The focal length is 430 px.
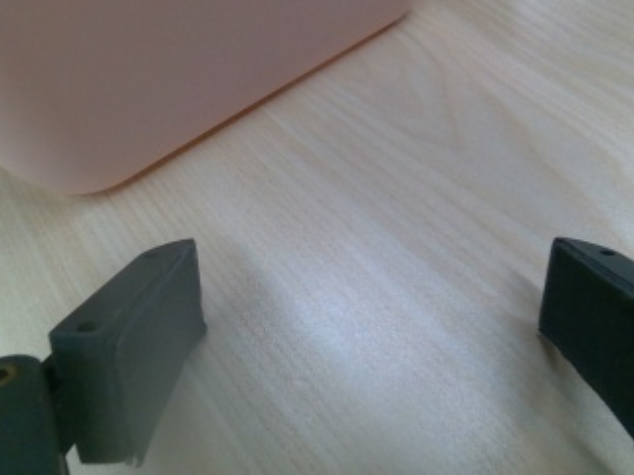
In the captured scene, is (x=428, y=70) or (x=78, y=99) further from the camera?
(x=428, y=70)

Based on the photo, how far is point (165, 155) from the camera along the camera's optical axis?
12.9 cm

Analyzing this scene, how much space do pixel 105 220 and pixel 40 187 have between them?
1.8cm

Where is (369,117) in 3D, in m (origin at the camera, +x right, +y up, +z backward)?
(0.017, 0.038, -0.137)

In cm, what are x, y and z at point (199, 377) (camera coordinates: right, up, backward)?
(-2.7, -3.2, -10.1)

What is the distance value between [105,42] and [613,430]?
138mm

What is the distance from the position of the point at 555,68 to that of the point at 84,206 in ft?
0.516

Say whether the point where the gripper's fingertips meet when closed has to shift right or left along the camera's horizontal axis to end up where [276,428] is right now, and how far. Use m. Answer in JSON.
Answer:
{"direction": "left", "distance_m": 0.022}

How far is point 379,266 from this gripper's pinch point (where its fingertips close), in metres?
0.003

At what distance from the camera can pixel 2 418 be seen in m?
0.053

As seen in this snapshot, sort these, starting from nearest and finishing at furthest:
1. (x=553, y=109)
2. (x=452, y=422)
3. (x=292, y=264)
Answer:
(x=452, y=422), (x=292, y=264), (x=553, y=109)

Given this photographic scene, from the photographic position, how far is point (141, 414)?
0.068 meters

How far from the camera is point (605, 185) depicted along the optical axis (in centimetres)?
12.0

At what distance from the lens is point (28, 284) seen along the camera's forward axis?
0.115m

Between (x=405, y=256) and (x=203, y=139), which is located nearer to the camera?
(x=405, y=256)

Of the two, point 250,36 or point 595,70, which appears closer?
point 250,36

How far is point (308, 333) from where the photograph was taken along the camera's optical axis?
10.5cm

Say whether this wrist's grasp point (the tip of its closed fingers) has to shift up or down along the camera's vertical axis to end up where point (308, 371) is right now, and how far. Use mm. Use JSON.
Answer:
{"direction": "down", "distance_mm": 25}

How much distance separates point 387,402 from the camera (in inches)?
3.78

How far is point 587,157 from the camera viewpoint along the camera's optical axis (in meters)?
0.125

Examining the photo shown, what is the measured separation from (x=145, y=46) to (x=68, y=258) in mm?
59

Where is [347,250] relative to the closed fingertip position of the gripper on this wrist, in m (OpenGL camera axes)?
(-0.005, 0.003, -0.003)

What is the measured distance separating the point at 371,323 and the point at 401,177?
4.5 cm

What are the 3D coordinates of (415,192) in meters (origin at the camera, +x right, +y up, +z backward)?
(0.028, 0.013, -0.123)

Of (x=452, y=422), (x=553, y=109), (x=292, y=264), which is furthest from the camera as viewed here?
(x=553, y=109)

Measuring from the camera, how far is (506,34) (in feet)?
0.500

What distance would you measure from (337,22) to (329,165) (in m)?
0.047
